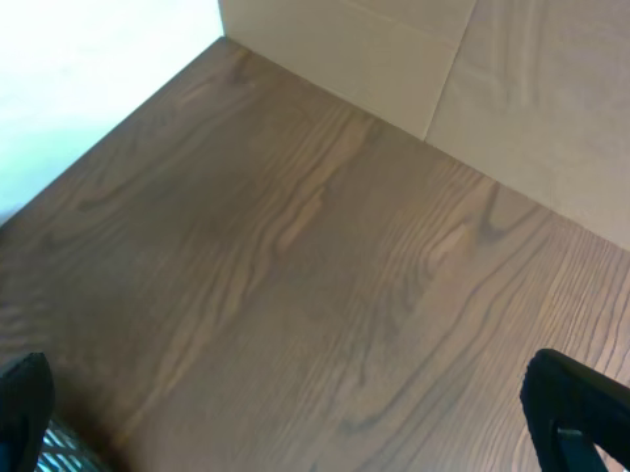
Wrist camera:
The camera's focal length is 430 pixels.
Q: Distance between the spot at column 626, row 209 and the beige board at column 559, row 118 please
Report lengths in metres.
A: 0.147
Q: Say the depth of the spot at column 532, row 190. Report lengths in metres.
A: 0.602
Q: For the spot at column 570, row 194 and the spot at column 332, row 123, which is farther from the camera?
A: spot at column 332, row 123
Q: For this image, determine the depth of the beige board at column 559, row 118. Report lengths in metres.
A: 0.497
